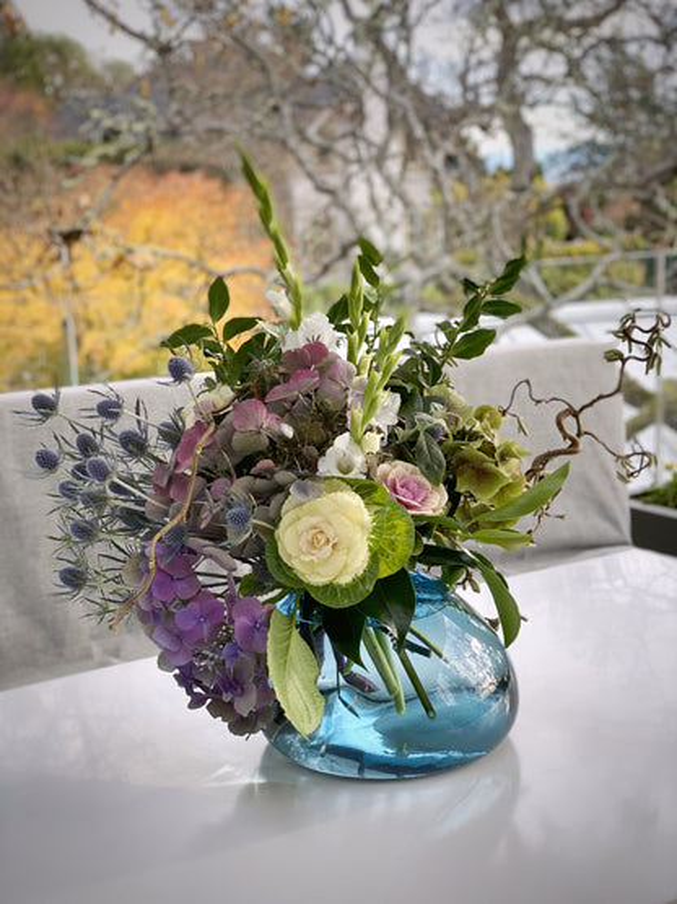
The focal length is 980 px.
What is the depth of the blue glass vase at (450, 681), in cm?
65.1
